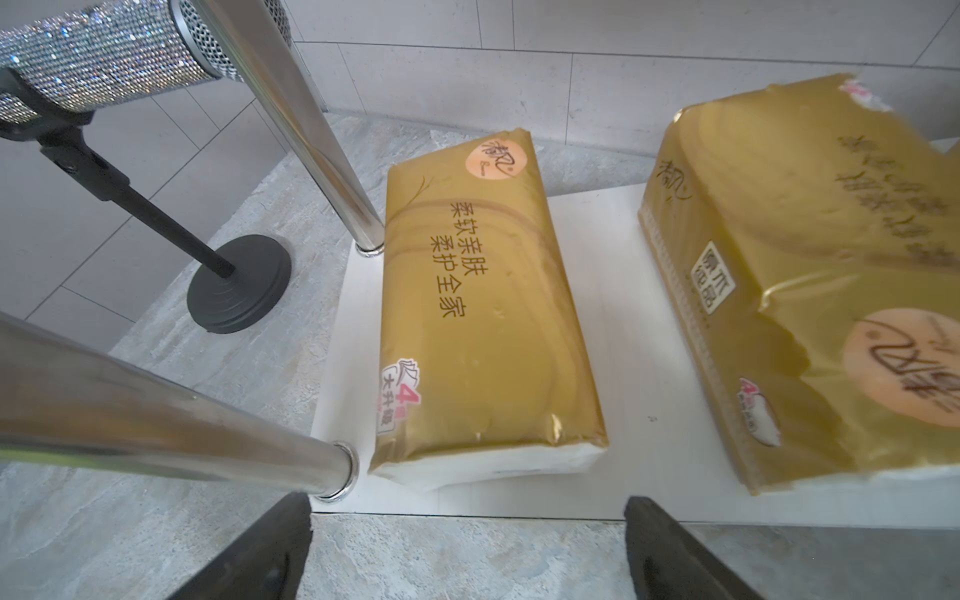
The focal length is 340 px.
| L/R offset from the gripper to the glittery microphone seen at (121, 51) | 0.189 m left |
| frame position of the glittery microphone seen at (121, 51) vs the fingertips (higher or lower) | higher |
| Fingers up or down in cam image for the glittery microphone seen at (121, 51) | up |
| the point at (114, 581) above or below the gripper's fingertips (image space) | below |
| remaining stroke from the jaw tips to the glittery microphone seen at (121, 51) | 0.160 m |
